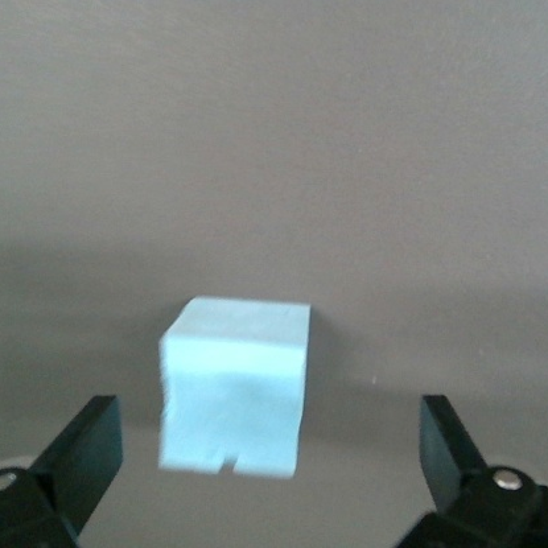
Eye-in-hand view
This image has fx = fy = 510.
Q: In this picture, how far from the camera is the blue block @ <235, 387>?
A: ~22 centimeters.
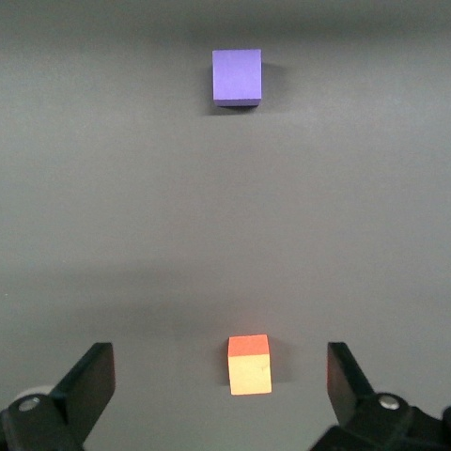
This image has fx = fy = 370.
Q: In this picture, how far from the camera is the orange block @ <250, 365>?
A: ~53 centimeters.
